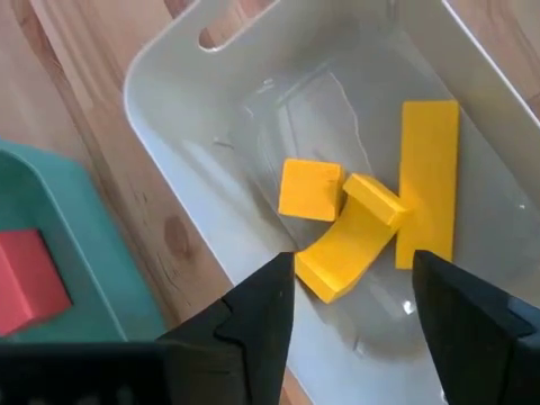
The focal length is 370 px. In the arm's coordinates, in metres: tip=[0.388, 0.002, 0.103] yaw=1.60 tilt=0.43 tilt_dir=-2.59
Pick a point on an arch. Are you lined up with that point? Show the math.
Arch: at (339, 261)
Where the gripper would land: (378, 241)
Error right in the image ≈ -0.020 m
Error up in the image ≈ -0.011 m
Image right, in the arm's axes = (cos(yaw), sin(yaw)) = (cos(1.60), sin(1.60)) = (-0.029, 1.000)
Image up, in the arm's axes = (-sin(yaw), cos(yaw)) = (-1.000, -0.029)
Move = error right * image right + error up * image up = -0.020 * (-0.029, 1.000) + (-0.011) * (-1.000, -0.029) = (0.012, -0.020) m
Target = tip + move = (0.388, 0.002) + (0.012, -0.020) = (0.400, -0.018) m
Length of the move = sqrt(0.012^2 + (-0.020)^2) = 0.023 m
Lined up (within 0.02 m)? 0.023 >= 0.02, so no
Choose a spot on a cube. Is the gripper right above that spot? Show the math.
Cube: at (309, 188)
Where the gripper would land: (378, 241)
Error right in the image ≈ -0.035 m
Error up in the image ≈ 0.027 m
Image right, in the arm's axes = (cos(yaw), sin(yaw)) = (cos(1.60), sin(1.60)) = (-0.029, 1.000)
Image up, in the arm's axes = (-sin(yaw), cos(yaw)) = (-1.000, -0.029)
Move = error right * image right + error up * image up = -0.035 * (-0.029, 1.000) + 0.027 * (-1.000, -0.029) = (-0.026, -0.036) m
Target = tip + move = (0.388, 0.002) + (-0.026, -0.036) = (0.362, -0.034) m
Length of the move = sqrt((-0.026)^2 + (-0.036)^2) = 0.044 m
Lined up (within 0.02 m)? 0.044 >= 0.02, so no
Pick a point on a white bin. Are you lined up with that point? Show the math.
White bin: at (181, 124)
Where the gripper would land: (378, 241)
Error right in the image ≈ -0.097 m
Error up in the image ≈ 0.060 m
Image right, in the arm's axes = (cos(yaw), sin(yaw)) = (cos(1.60), sin(1.60)) = (-0.029, 1.000)
Image up, in the arm's axes = (-sin(yaw), cos(yaw)) = (-1.000, -0.029)
Move = error right * image right + error up * image up = -0.097 * (-0.029, 1.000) + 0.060 * (-1.000, -0.029) = (-0.057, -0.099) m
Target = tip + move = (0.388, 0.002) + (-0.057, -0.099) = (0.331, -0.097) m
Length of the move = sqrt((-0.057)^2 + (-0.099)^2) = 0.114 m
Lined up (within 0.02 m)? 0.114 >= 0.02, so no
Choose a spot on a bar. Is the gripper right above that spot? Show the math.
Bar: at (429, 179)
Where the gripper would land: (378, 241)
Error right in the image ≈ 0.026 m
Error up in the image ≈ 0.032 m
Image right, in the arm's axes = (cos(yaw), sin(yaw)) = (cos(1.60), sin(1.60)) = (-0.029, 1.000)
Image up, in the arm's axes = (-sin(yaw), cos(yaw)) = (-1.000, -0.029)
Move = error right * image right + error up * image up = 0.026 * (-0.029, 1.000) + 0.032 * (-1.000, -0.029) = (-0.033, 0.025) m
Target = tip + move = (0.388, 0.002) + (-0.033, 0.025) = (0.355, 0.027) m
Length of the move = sqrt((-0.033)^2 + 0.025^2) = 0.041 m
Lined up (within 0.02 m)? 0.041 >= 0.02, so no
